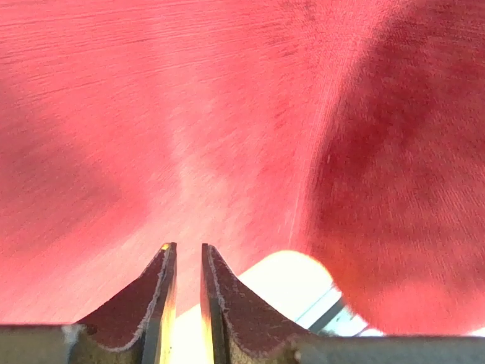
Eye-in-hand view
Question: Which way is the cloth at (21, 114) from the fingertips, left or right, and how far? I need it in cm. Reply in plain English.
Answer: The arm's lateral step to align the jaws with the cloth at (21, 114) is 4.4 centimeters left.

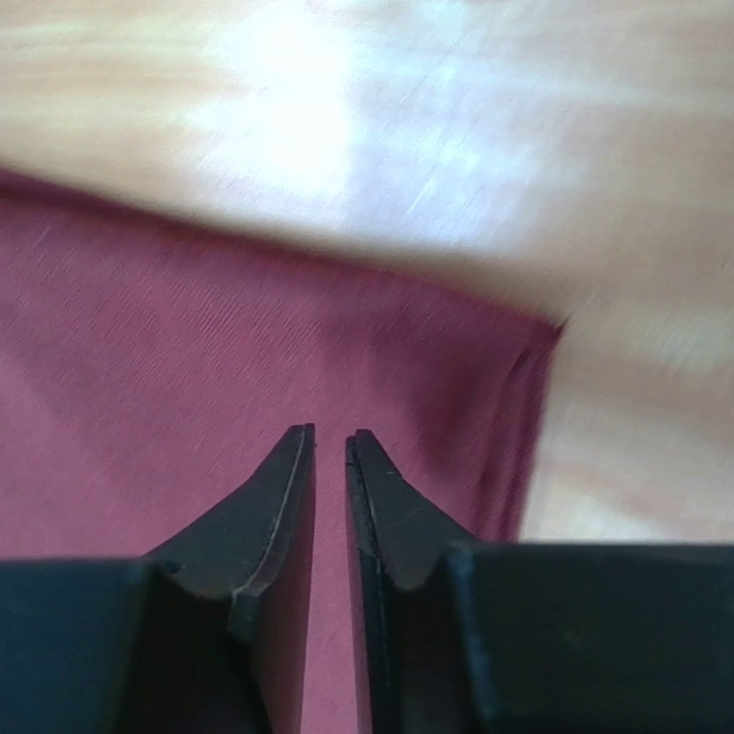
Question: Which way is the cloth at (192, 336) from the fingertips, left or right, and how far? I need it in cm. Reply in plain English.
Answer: The arm's lateral step to align the jaws with the cloth at (192, 336) is 4.0 centimeters left.

